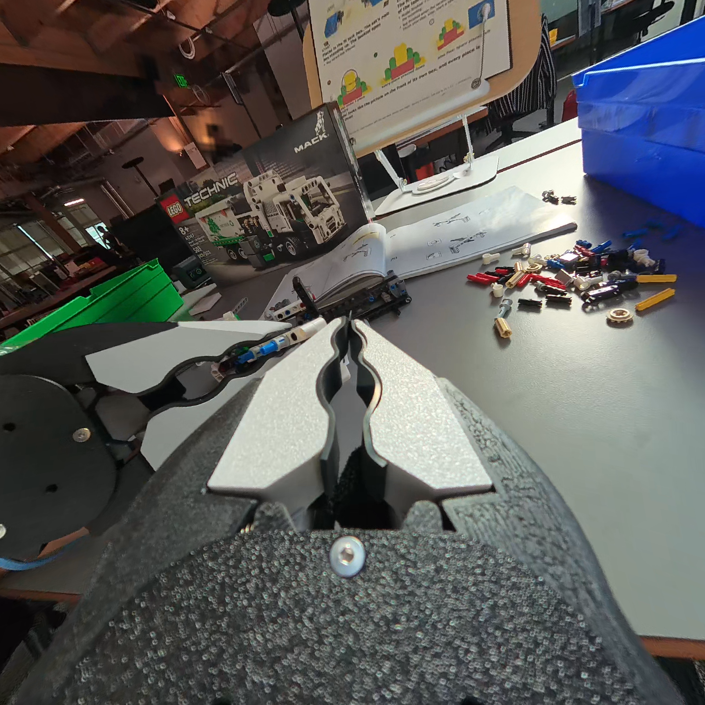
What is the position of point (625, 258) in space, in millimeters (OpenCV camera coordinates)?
(198, -68, 214)

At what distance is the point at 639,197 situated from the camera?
278 millimetres

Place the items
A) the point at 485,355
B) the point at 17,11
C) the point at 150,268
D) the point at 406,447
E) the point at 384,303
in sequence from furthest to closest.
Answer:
the point at 17,11, the point at 150,268, the point at 384,303, the point at 485,355, the point at 406,447

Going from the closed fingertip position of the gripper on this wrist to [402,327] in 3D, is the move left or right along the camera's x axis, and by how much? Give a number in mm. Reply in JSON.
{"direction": "right", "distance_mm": 47}

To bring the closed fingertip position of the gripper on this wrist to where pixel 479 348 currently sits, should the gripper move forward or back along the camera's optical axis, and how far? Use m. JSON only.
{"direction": "forward", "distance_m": 0.063}

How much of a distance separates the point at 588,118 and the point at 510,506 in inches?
17.36

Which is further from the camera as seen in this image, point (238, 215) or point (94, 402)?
point (238, 215)

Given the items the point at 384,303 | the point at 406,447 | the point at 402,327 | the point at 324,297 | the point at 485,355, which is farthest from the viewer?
the point at 324,297

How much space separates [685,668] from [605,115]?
0.407 metres

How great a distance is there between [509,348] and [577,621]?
0.602ft

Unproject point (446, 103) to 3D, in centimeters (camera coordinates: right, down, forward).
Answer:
(13.2, -34.9, 41.5)

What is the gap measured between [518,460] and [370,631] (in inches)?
1.90

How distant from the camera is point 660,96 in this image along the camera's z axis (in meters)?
0.216

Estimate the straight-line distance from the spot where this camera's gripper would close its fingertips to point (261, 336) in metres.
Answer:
0.057

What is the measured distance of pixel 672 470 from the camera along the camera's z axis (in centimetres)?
12.2

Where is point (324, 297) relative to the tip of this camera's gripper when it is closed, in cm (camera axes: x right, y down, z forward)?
(-3.3, -5.2, 21.0)

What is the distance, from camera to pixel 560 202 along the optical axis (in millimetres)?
335

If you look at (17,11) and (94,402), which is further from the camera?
(17,11)

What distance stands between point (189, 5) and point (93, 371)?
7.773 metres

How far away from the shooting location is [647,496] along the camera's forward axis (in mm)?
118

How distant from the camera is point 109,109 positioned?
457.0 cm

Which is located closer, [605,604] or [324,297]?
[605,604]

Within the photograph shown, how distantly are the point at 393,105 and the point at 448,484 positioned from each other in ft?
1.877

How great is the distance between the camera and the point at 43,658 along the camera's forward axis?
0.043 metres

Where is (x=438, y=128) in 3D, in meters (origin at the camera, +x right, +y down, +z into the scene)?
(0.451, -1.172, 1.549)

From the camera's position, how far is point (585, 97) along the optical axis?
0.312m

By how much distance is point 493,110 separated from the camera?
9.522ft
